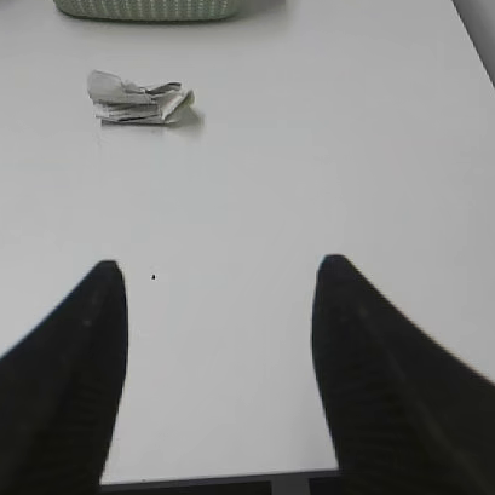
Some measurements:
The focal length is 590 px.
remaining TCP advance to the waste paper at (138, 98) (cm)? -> Still 32.0 cm.
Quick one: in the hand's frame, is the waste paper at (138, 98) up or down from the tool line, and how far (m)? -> It's 0.050 m down in the gripper's frame.
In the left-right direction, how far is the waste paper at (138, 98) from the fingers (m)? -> 0.057 m left, roughly.
